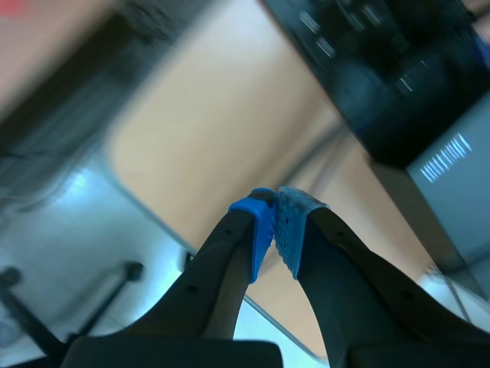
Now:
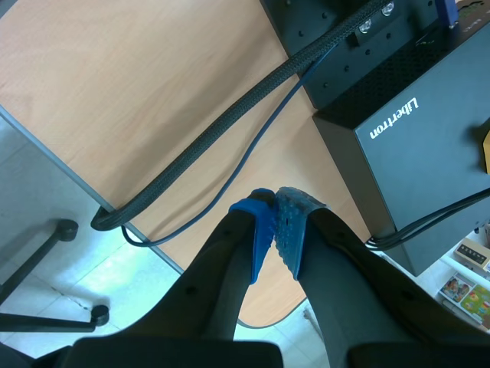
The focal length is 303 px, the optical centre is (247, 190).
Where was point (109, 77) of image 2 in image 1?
[197, 149]
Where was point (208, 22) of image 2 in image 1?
[271, 96]
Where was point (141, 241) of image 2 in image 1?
hidden
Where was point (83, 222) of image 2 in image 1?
[148, 264]
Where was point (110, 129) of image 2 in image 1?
[199, 190]
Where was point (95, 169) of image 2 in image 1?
[187, 222]
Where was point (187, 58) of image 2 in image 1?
[257, 126]
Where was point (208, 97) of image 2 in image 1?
[275, 154]
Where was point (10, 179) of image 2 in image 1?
[86, 227]
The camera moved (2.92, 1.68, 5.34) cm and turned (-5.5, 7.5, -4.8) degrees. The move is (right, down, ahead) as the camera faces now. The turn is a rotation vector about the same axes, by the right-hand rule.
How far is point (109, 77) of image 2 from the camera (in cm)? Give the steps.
Same point in image 1: (197, 149)
Lens distortion: small
Without the rotation = (197, 149) rotated by (5.5, -7.5, 4.8) degrees = (159, 111)
Parallax in x = 159 - 109 = 50 px
Pixels from centre = 159 - 247 = -88 px
Depth = (focal length · move right - pixels from centre · move ahead) / parallax = (303 · 2.92 - (-88) · 5.34) / 50 = (884.76 - (-469.92)) / 50 = 1354.68 / 50 = 27.1 cm
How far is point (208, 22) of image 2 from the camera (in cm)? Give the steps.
Same point in image 1: (271, 96)
Lens distortion: small
Without the rotation = (271, 96) rotated by (5.5, -7.5, 4.8) degrees = (241, 64)
Parallax in y = 64 - 22 = 42 px
Pixels from centre = 64 - 190 = -126 px
Depth = (focal length · move down - pixels from centre · move ahead) / parallax = (303 · 1.68 - (-126) · 5.34) / 42 = (509.04 - (-672.84)) / 42 = 1181.88 / 42 = 28.1 cm
